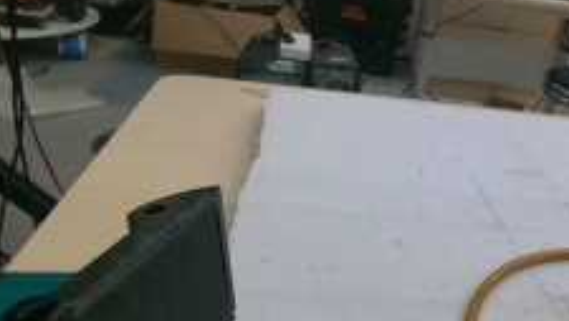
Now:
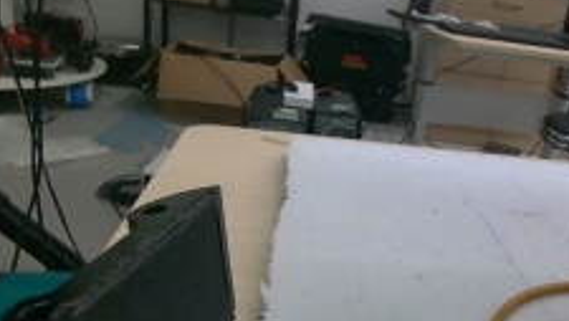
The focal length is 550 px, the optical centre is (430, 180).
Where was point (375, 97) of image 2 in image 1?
[374, 49]
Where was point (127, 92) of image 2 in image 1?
[122, 43]
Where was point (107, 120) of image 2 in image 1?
[101, 71]
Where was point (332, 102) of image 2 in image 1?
[330, 54]
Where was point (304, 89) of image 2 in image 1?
[301, 41]
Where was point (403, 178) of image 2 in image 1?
[389, 133]
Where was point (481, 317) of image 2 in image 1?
[464, 289]
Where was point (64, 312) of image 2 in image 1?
on the gripper
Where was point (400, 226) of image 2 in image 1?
[382, 186]
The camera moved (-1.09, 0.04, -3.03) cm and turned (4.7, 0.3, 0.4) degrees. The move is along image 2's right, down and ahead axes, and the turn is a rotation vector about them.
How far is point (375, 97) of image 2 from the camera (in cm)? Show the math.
In image 1: (374, 49)
Lens distortion: small
With the camera's turn undone = (374, 49) rotated by (-4.7, -0.3, -0.4) degrees = (371, 96)
Shift in x = 371 - 375 = -4 px, too small to triangulate
Estimated depth ≈ 267.6 cm
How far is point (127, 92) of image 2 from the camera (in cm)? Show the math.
In image 1: (122, 43)
Lens distortion: small
With the camera's turn undone = (122, 43) rotated by (-4.7, -0.3, -0.4) degrees = (123, 92)
Shift in x = 123 - 127 = -4 px, too small to triangulate
Estimated depth ≈ 262.9 cm
